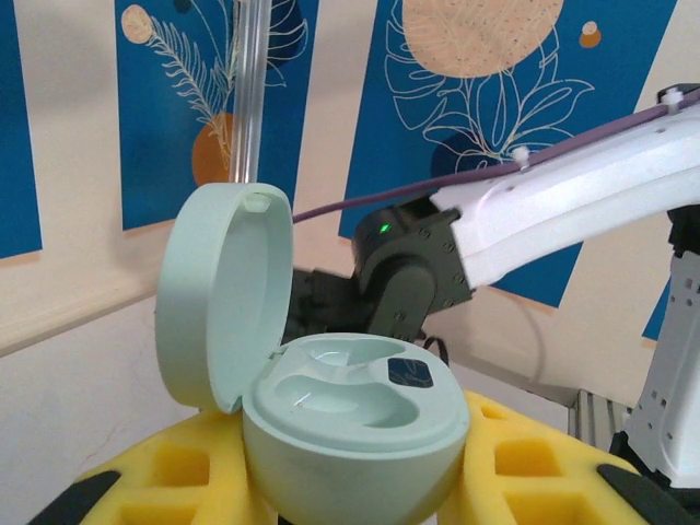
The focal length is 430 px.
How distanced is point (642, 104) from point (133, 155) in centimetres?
75.6

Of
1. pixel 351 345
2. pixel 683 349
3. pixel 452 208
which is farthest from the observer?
pixel 683 349

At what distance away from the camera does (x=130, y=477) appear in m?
0.063

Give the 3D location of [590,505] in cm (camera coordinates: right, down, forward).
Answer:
(3.2, 3.2, 5.6)

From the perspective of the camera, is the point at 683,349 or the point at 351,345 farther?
the point at 683,349

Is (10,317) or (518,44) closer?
(10,317)

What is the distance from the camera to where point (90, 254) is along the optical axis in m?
0.661

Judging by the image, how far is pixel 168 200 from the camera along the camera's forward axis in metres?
0.770

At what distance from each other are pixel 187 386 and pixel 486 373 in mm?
789

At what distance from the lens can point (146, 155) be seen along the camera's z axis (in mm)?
699

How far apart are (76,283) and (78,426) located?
0.254 meters

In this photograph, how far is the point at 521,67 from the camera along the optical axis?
0.643 m

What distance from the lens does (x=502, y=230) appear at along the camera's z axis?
260 millimetres

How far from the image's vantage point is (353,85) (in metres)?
0.766

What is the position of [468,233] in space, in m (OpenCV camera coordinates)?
(0.070, -0.017, 0.256)

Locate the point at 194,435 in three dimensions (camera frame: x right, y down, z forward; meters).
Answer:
(-0.027, 0.030, 0.073)

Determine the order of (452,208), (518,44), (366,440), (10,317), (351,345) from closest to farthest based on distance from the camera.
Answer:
(366,440) → (351,345) → (452,208) → (10,317) → (518,44)

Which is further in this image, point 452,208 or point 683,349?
point 683,349

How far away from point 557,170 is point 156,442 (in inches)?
10.27

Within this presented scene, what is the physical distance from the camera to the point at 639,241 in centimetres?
62.9

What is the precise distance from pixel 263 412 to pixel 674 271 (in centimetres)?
38.1

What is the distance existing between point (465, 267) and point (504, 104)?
503 millimetres

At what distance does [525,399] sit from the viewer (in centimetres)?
66.9
